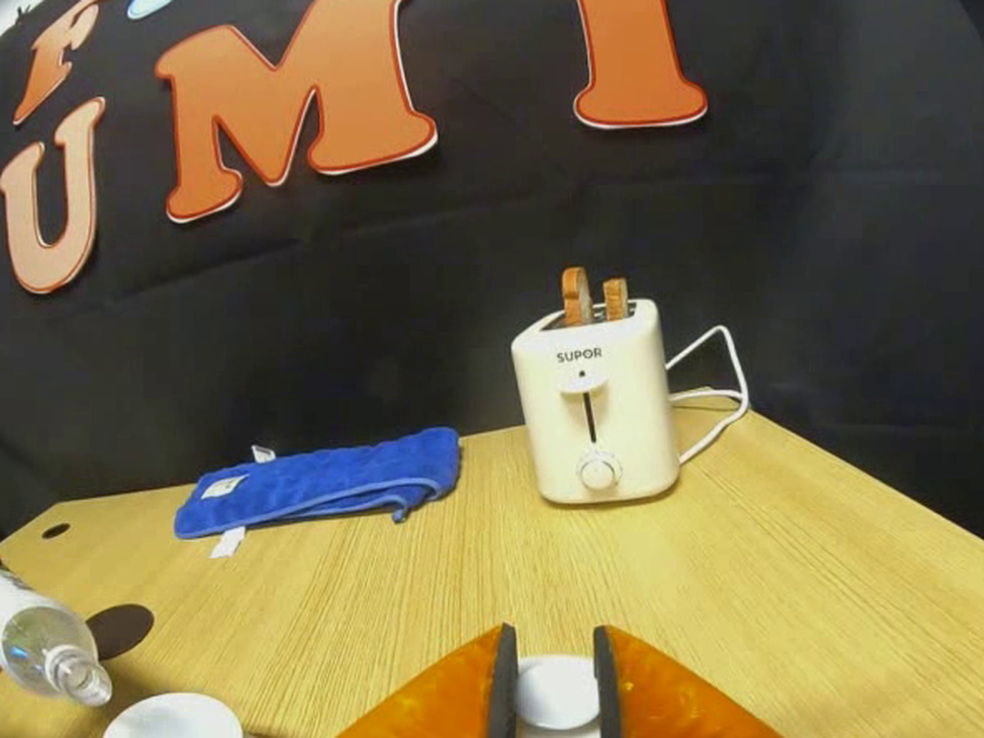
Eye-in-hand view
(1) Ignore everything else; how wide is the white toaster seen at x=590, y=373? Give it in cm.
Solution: About 12.0 centimeters.
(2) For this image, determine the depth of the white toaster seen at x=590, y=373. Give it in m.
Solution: About 0.406 meters.
